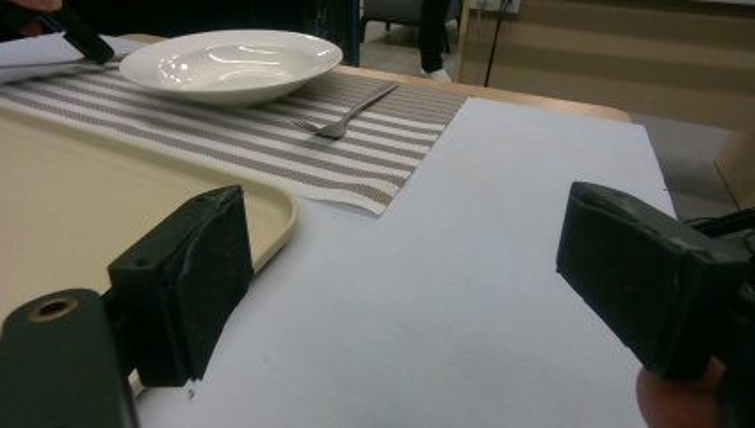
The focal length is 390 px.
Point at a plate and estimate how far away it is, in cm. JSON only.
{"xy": [237, 66], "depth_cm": 44.8}
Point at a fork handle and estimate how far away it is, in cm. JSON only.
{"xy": [381, 91], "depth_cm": 41.4}
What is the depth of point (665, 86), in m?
1.312
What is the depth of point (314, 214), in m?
0.243
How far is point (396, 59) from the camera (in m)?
3.004
